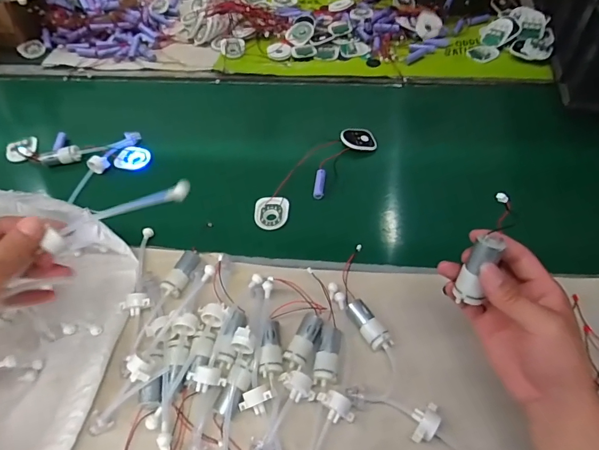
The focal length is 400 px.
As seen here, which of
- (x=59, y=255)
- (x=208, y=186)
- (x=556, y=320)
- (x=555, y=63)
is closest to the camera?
(x=556, y=320)

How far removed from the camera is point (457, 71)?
766mm

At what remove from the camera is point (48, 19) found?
0.908 meters

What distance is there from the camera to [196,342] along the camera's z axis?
1.515 feet

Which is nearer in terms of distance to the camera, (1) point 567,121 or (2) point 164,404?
(2) point 164,404

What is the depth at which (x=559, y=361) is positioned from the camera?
12.01 inches

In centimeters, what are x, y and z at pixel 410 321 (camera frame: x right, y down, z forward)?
(12.9, 11.2, 47.1)

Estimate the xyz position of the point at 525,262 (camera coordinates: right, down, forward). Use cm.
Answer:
(19.4, 3.2, 34.8)

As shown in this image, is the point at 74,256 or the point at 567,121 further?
the point at 567,121

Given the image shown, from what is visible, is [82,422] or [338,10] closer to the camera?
[82,422]

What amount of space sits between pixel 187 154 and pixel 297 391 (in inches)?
16.92

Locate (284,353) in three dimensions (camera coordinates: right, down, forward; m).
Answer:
(-0.016, 0.143, 0.450)

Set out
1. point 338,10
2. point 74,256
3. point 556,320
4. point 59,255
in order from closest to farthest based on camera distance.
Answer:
point 556,320
point 59,255
point 74,256
point 338,10

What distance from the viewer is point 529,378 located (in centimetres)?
32.7

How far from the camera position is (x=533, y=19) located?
2.606ft

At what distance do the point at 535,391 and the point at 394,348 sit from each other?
15.4cm

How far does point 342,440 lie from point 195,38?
842 mm

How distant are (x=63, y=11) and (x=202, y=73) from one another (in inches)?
14.23

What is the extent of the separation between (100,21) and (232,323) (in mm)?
792

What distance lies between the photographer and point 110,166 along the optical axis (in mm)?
677

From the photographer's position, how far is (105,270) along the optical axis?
1.867 ft

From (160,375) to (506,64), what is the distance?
31.07 inches

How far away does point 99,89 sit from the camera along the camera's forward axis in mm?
946
